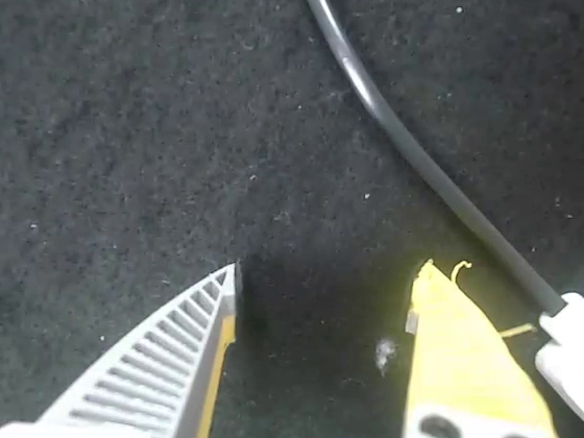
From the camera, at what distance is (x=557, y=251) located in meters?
0.120

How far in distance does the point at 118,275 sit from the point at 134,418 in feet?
0.182

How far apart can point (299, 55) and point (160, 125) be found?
40mm

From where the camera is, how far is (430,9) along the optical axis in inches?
4.58

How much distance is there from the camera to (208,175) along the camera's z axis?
12.2 centimetres

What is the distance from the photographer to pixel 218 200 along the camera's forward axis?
0.123m

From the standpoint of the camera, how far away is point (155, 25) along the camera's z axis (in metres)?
0.119

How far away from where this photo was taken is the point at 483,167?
119 millimetres

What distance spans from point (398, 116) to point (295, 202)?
1.33 inches

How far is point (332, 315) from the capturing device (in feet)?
0.406

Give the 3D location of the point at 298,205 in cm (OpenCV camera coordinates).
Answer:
(0.2, -0.3, 12.2)

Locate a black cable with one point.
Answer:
(407, 141)

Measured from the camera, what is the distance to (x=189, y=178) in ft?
0.402

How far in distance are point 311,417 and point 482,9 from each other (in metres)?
0.112

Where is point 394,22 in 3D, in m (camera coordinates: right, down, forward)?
(0.025, -0.048, 0.117)
